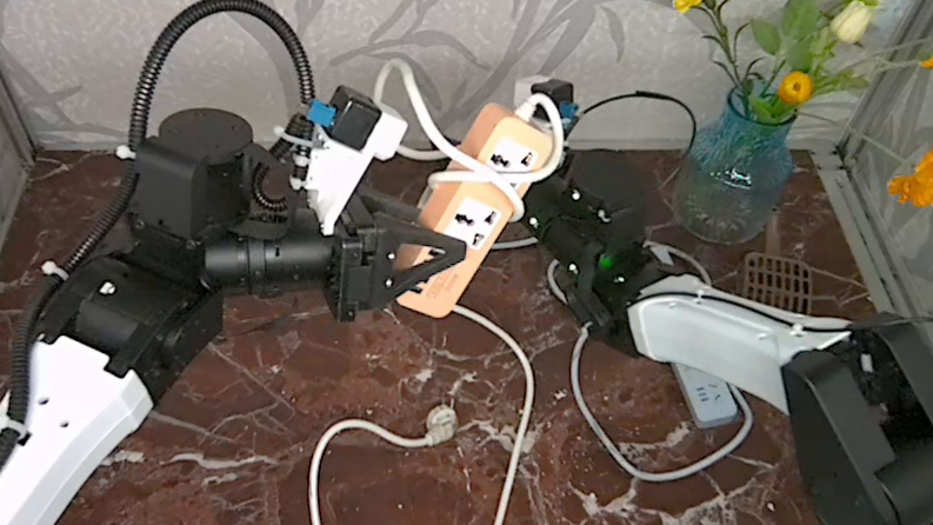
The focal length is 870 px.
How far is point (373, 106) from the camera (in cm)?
56.8
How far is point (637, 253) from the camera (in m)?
0.761
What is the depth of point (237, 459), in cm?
93.6
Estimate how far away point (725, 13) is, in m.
1.018
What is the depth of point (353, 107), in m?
0.551
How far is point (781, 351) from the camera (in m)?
0.565
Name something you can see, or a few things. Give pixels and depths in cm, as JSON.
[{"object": "blue glass vase", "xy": [734, 174], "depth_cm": 104.8}, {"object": "artificial flower bouquet", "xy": [780, 68], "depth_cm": 101.8}]
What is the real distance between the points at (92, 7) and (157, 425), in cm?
52.3
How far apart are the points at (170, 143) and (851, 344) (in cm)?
44.9
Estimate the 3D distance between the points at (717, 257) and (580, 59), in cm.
31.8
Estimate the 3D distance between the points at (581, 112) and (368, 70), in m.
0.462
